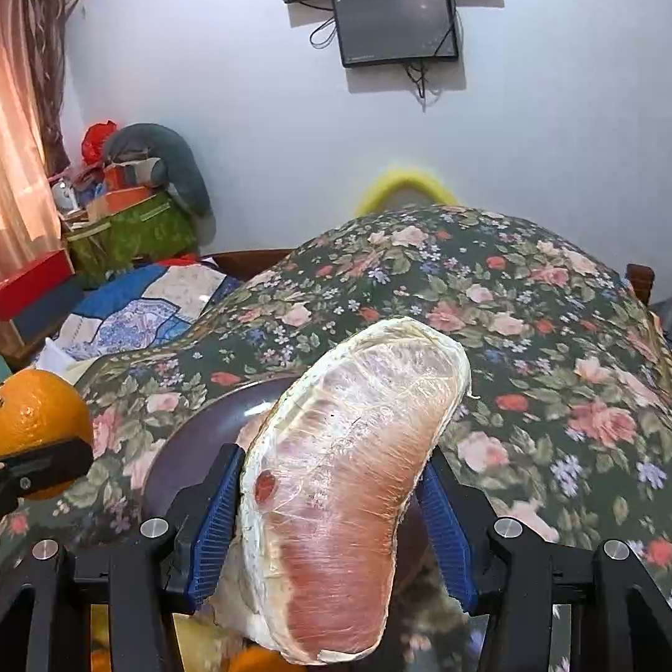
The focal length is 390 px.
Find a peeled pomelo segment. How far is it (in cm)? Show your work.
Position in the image: (336, 460)
Opposite edges: (248, 453), (405, 508)
Span in pixels = sqrt((405 - 248)^2 + (508 - 453)^2) = 166 px
True span: about 4.7 cm
Depth = focal length * true span / span in pixels = 390 * 4.7 / 166 = 11.0 cm
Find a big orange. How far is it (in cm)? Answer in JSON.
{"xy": [35, 409], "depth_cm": 13.4}
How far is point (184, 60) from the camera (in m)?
1.183
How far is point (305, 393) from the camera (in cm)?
11.3
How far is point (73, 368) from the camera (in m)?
0.425
